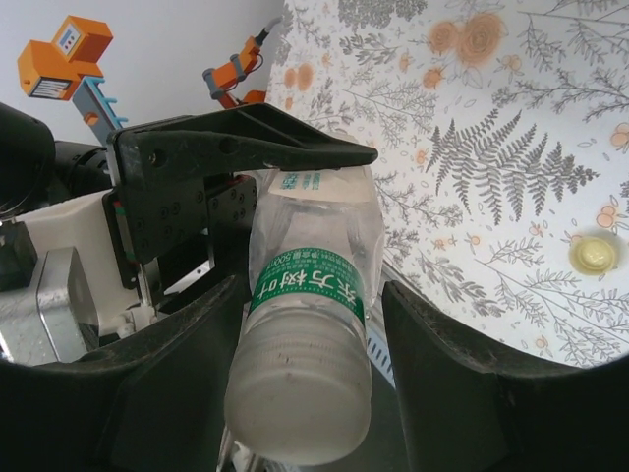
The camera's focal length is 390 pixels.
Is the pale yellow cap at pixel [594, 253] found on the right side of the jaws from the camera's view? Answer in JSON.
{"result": true}
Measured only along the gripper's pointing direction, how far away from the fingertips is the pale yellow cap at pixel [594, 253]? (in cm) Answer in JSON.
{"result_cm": 10.0}
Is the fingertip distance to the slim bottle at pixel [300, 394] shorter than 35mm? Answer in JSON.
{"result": false}
